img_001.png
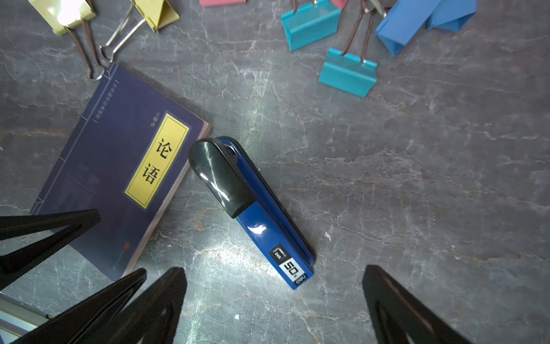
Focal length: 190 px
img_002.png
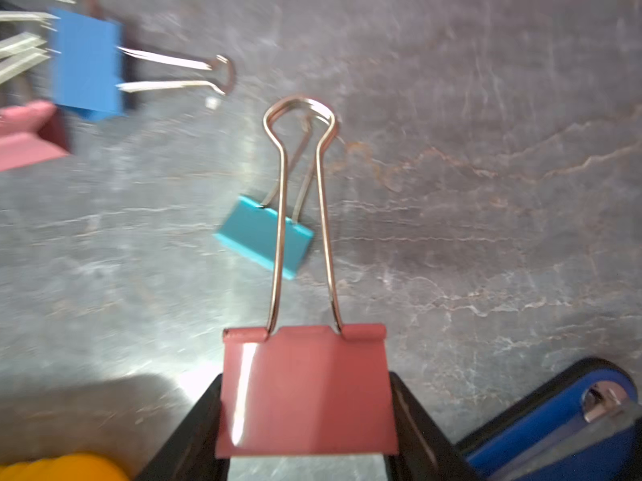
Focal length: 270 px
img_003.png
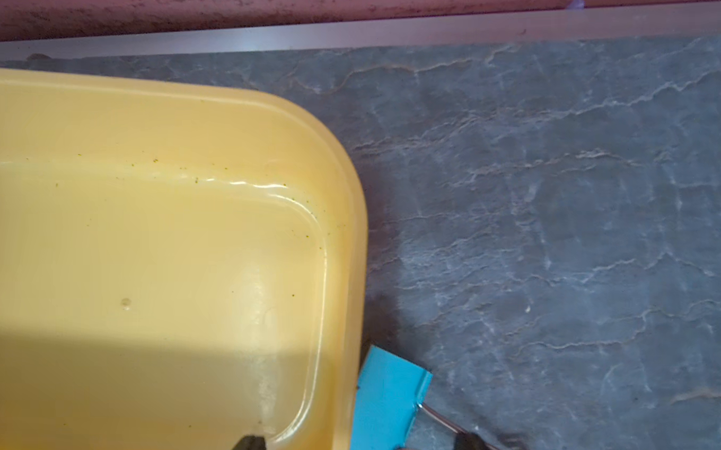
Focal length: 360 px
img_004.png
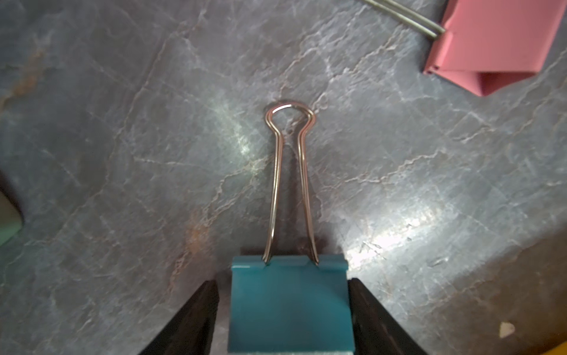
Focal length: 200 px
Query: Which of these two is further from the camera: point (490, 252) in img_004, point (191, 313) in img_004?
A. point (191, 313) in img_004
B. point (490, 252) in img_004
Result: B
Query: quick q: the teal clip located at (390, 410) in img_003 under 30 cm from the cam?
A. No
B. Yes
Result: B
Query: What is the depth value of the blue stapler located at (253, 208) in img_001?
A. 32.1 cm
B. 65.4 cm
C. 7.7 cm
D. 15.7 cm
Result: D
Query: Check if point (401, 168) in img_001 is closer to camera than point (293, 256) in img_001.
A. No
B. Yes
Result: A
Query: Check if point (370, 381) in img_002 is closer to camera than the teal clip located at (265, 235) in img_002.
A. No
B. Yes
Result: B
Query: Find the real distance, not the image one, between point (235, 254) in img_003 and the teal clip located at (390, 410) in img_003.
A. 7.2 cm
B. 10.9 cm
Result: B
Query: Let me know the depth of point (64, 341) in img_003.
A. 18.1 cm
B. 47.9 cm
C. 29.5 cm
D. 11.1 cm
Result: A
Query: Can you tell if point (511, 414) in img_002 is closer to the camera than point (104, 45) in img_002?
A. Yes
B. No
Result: B
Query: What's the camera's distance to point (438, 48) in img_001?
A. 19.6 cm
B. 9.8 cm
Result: A
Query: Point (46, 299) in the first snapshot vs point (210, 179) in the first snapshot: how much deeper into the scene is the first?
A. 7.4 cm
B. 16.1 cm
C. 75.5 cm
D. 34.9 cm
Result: A
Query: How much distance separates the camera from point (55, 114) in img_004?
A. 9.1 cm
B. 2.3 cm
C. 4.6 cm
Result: A
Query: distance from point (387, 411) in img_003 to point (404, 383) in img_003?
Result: 1.5 cm
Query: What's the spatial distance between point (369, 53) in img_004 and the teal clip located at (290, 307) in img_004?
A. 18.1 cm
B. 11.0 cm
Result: B
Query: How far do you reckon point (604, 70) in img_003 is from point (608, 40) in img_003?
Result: 1.8 cm
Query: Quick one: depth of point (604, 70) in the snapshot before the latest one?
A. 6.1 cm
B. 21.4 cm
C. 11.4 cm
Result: B
